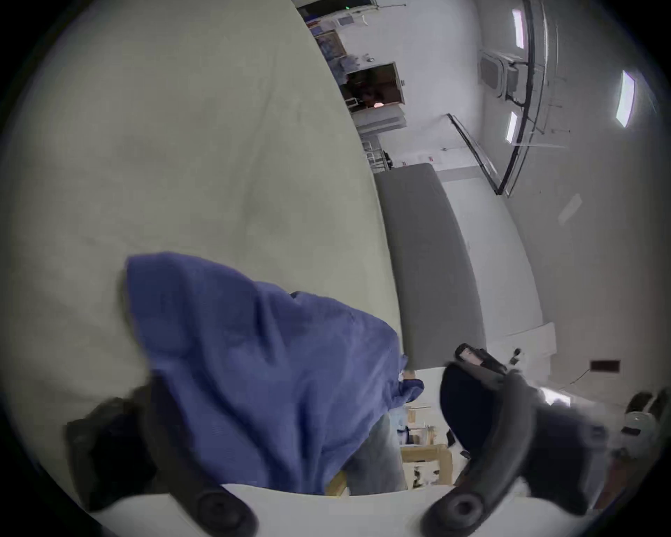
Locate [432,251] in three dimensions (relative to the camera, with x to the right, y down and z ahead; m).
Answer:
(0.591, -0.110, 1.119)

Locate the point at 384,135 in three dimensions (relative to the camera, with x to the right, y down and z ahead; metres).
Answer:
(1.901, -5.215, 6.494)

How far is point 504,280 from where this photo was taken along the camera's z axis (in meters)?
5.37

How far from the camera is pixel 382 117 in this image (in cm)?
512.5

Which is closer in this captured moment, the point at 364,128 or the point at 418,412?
the point at 418,412

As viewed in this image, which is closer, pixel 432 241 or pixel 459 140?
pixel 432 241

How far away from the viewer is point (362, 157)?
1067 millimetres

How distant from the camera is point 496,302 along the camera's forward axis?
17.466ft

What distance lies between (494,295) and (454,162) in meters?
5.42

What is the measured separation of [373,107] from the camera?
17.740 feet

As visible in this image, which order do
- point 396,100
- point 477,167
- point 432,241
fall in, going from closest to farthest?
point 432,241
point 396,100
point 477,167

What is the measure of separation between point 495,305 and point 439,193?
21.255 ft

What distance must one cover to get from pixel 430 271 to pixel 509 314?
6802mm

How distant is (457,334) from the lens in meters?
0.90

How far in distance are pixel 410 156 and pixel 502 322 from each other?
740.3 centimetres

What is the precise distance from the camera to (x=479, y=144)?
613.3cm

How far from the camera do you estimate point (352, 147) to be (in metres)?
0.77

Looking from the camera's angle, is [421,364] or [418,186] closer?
[421,364]

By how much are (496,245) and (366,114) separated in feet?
21.57

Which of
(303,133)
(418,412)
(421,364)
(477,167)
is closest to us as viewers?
(303,133)

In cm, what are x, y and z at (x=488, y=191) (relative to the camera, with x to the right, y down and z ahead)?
(631.6, -321.6, 628.4)

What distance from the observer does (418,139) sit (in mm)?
6559

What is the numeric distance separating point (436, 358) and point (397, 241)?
74.8 cm
